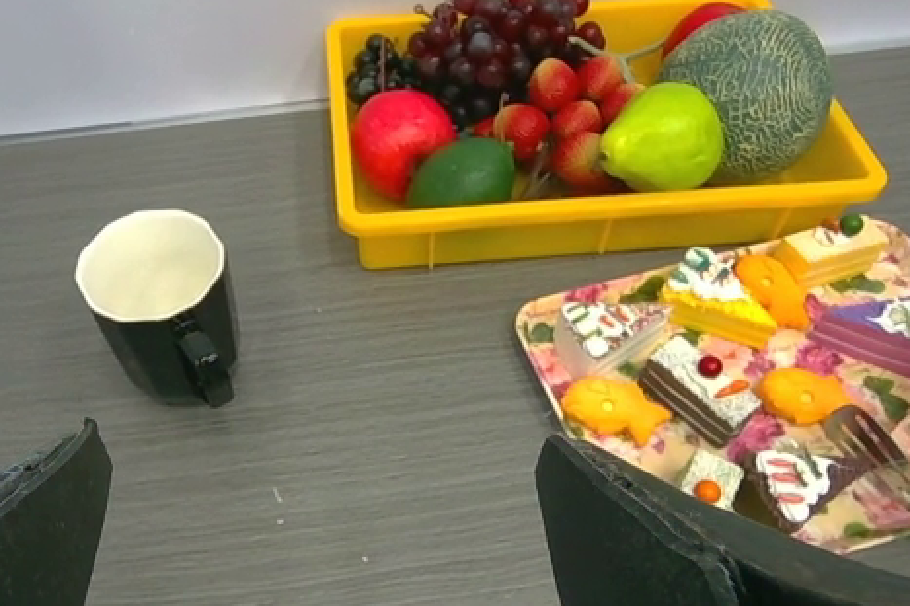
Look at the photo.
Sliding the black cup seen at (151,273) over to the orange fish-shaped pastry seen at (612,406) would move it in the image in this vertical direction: down.
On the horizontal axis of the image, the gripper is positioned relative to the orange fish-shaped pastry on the left.
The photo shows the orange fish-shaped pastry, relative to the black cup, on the right.
